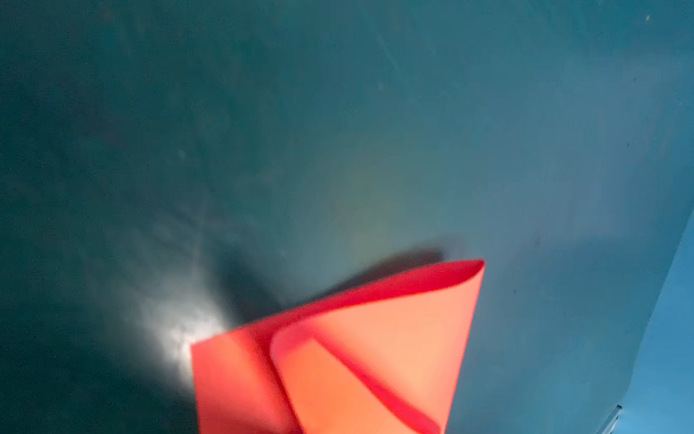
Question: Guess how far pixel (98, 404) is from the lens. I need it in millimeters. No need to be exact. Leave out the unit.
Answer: 53

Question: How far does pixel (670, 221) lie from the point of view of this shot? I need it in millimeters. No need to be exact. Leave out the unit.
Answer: 399

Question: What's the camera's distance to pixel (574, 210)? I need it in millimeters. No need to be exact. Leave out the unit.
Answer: 186

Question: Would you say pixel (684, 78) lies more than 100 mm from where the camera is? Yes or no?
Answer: yes

